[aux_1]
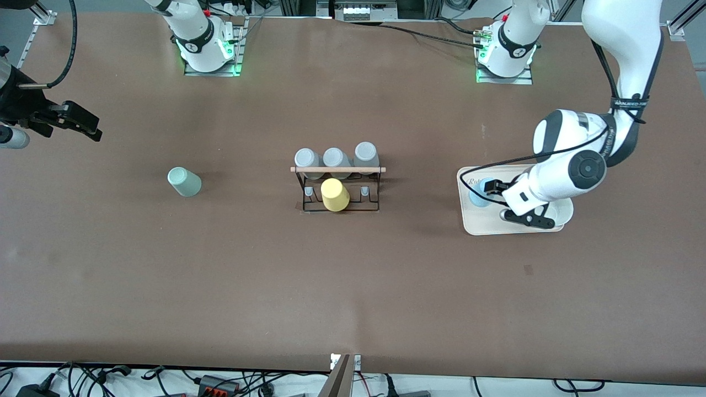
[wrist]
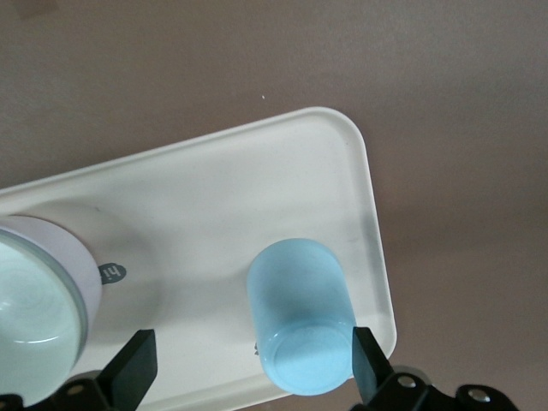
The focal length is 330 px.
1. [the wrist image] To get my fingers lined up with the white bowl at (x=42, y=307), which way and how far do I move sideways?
Left by 15.4 centimeters
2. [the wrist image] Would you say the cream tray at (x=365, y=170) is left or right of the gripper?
Right
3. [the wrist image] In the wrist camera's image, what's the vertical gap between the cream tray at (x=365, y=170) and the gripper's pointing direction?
Up by 8.3 centimeters
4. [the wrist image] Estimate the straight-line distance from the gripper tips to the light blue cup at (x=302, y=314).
2.7 centimeters
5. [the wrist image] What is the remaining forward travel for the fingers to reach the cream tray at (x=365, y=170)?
8.0 centimeters
